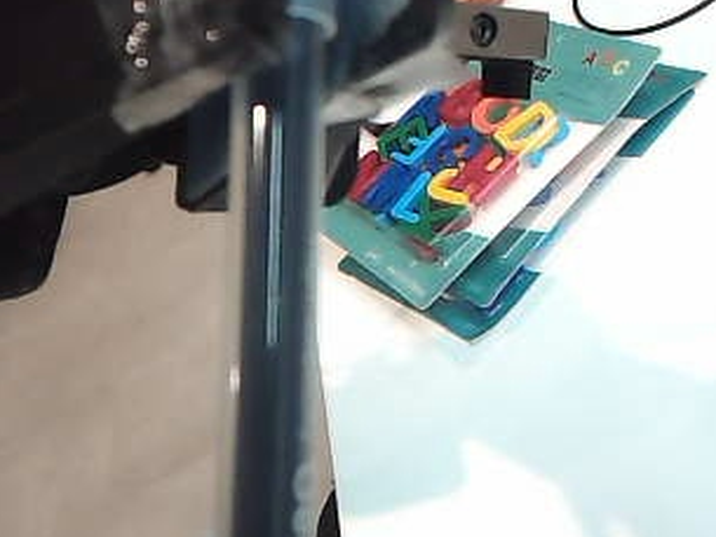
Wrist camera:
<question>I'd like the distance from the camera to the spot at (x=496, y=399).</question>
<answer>19.1 inches.</answer>
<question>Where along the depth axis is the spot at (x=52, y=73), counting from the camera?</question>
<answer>4.6 inches.</answer>
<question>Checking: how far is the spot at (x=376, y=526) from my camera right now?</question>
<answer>18.7 inches.</answer>
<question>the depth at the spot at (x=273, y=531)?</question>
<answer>3.4 inches.</answer>
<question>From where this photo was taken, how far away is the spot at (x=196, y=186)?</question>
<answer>6.2 inches.</answer>
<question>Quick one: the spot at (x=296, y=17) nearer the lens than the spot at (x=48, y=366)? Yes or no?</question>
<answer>Yes.</answer>
